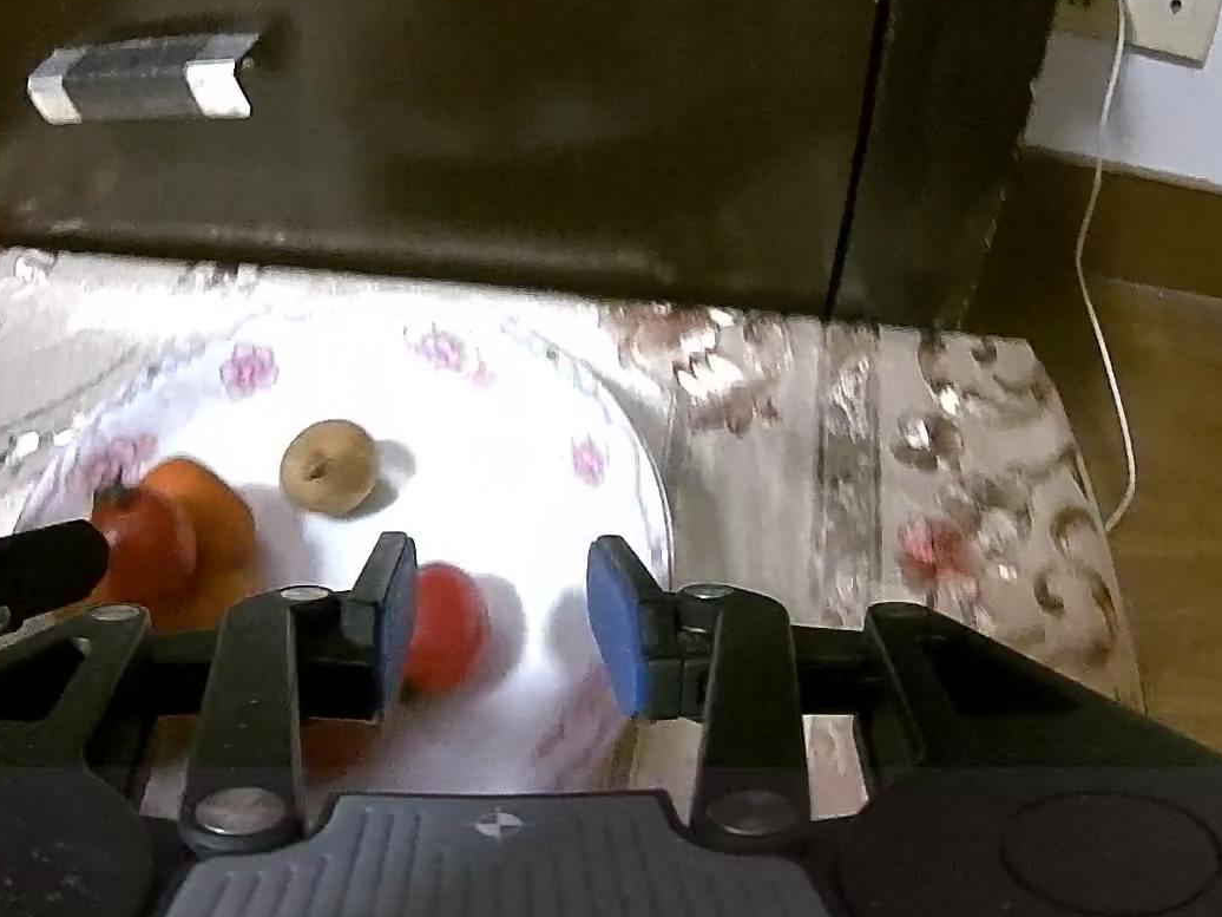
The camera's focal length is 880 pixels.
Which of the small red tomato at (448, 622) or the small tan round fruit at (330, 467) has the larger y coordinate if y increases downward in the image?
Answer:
the small red tomato
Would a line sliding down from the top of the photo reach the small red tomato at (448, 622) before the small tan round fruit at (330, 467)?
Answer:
no
